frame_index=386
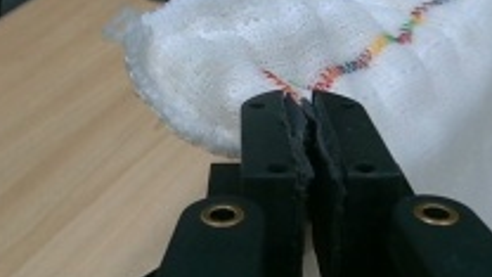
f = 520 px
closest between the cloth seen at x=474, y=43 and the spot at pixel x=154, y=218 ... the cloth seen at x=474, y=43
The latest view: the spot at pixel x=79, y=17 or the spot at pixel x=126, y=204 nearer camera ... the spot at pixel x=126, y=204
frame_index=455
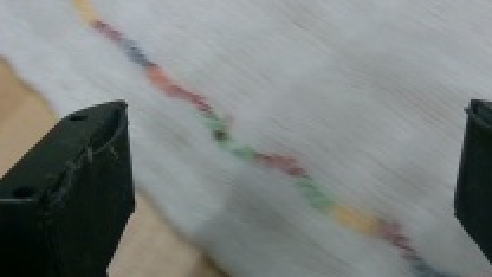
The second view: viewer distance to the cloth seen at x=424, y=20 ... 0.137 meters
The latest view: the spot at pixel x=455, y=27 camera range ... 0.134 meters
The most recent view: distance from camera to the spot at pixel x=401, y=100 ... 0.129 meters
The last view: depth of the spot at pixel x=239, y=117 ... 0.135 meters
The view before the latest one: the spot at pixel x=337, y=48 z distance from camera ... 0.145 meters
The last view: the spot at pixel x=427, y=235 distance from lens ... 0.115 meters
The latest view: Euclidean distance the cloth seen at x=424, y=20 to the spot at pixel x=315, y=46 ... 0.030 meters
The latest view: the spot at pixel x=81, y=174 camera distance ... 0.082 meters
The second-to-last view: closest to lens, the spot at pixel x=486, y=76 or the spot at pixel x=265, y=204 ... the spot at pixel x=265, y=204
